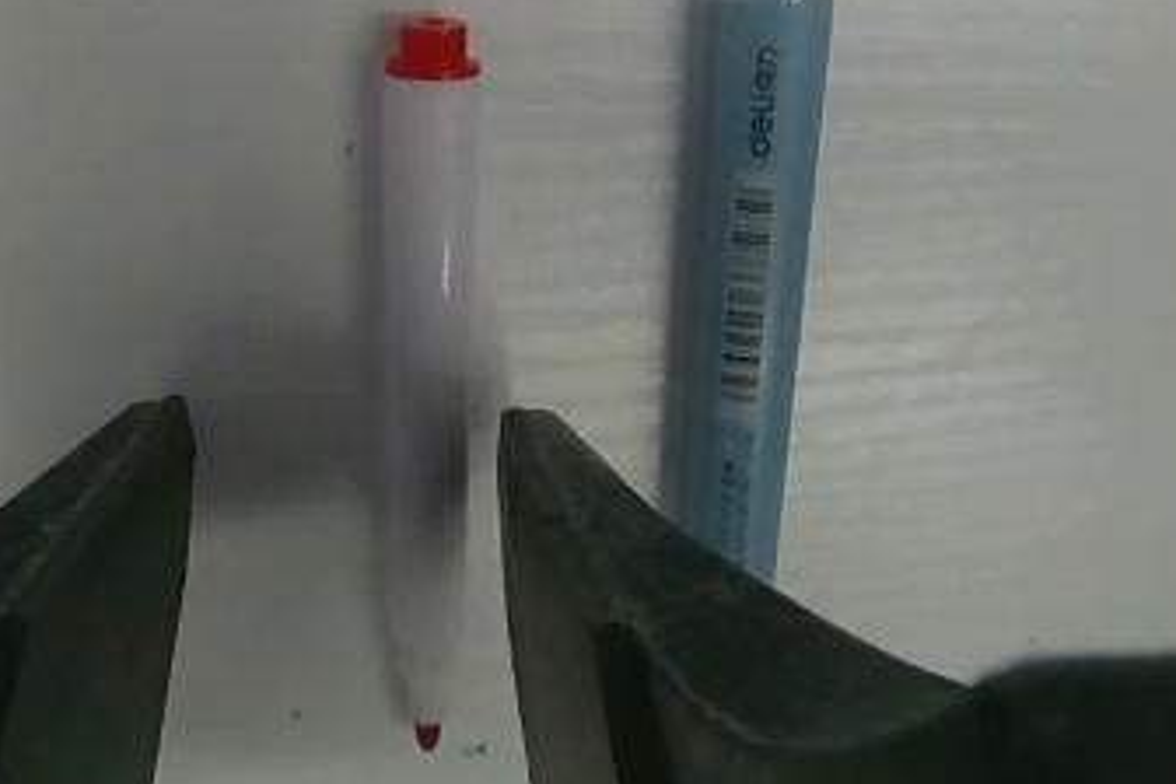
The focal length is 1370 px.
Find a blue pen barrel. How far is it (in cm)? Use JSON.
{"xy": [754, 264], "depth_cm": 14.6}
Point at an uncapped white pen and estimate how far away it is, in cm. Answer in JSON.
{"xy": [428, 369], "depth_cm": 15.0}
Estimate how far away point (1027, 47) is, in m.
0.149
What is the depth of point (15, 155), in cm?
13.9
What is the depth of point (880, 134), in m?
0.151
